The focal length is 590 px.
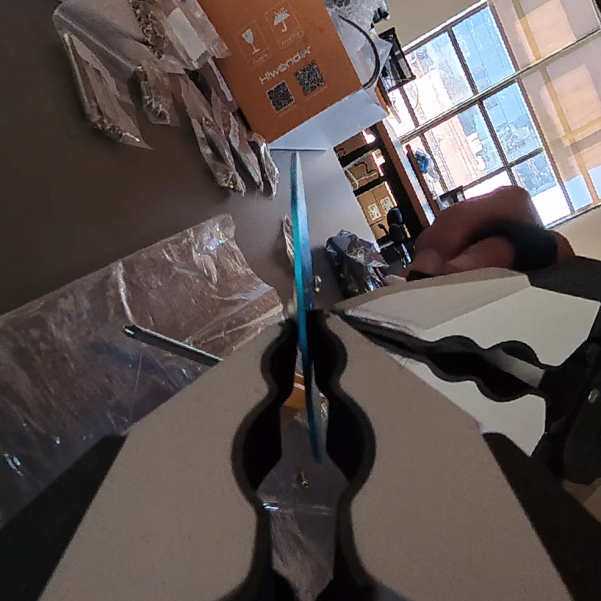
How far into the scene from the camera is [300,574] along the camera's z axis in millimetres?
225

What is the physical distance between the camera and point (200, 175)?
1.083 ft

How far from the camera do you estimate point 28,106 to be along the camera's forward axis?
21.1cm

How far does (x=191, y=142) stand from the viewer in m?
0.339

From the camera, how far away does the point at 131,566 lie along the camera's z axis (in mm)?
70
